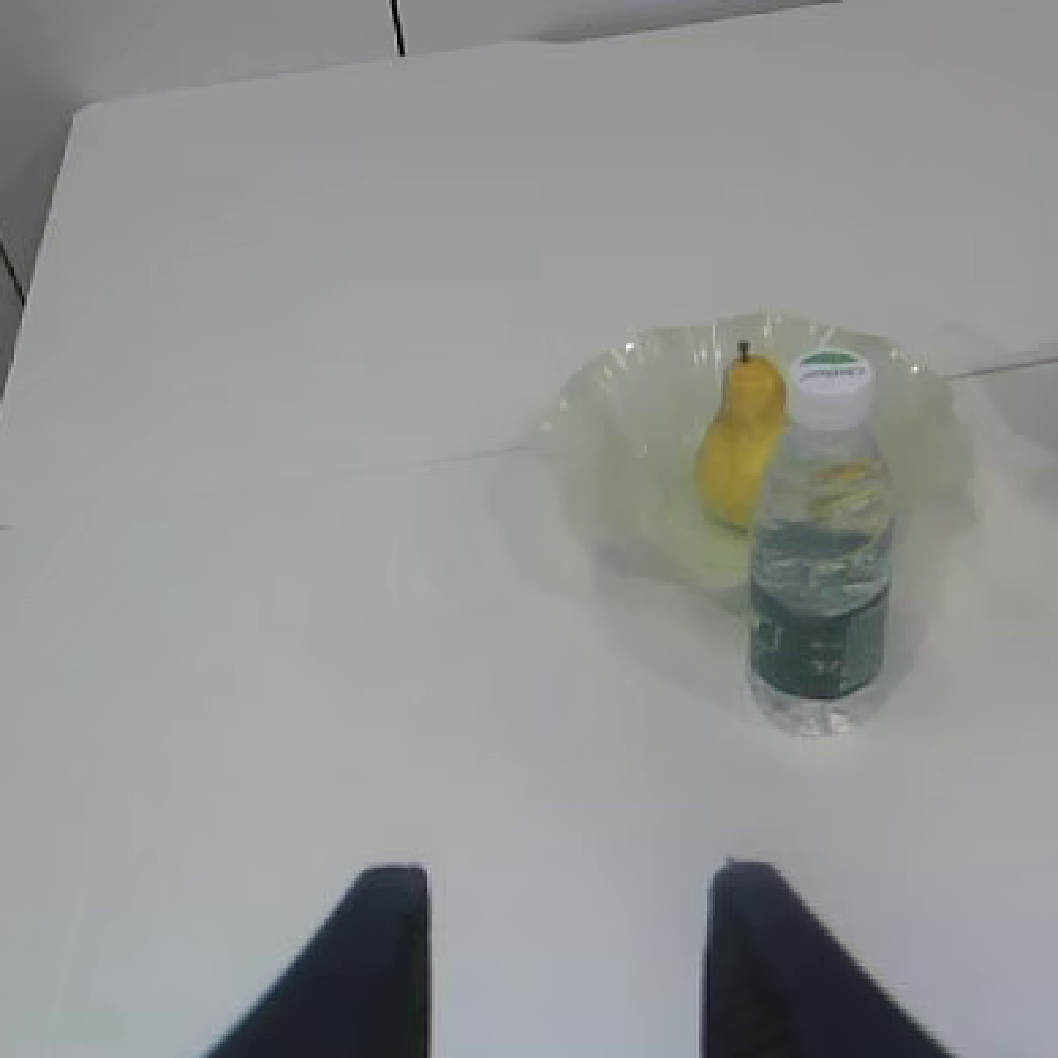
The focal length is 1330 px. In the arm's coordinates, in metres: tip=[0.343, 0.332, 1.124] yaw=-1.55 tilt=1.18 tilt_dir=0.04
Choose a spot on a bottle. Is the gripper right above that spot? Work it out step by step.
Bottle: pixel (825, 518)
Spot straight below the gripper: below the image
Error right in the image ≈ 0.093 m
Error up in the image ≈ 0.340 m
Image right, in the arm's axes = (cos(yaw), sin(yaw)) = (cos(-1.55), sin(-1.55)) = (0.021, -1.000)
Image up, in the arm's axes = (-sin(yaw), cos(yaw)) = (1.000, 0.021)
Move = error right × image right + error up × image up = 0.093 × (0.021, -1.000) + 0.340 × (1.000, 0.021) = (0.342, -0.086) m
New position = tip + move = (0.343, 0.332) + (0.342, -0.086) = (0.685, 0.246) m
Distance to move = √(0.342² + (-0.086)²) = 0.353 m
Lined up (within 0.02 m)? 0.353 ≥ 0.02, so no
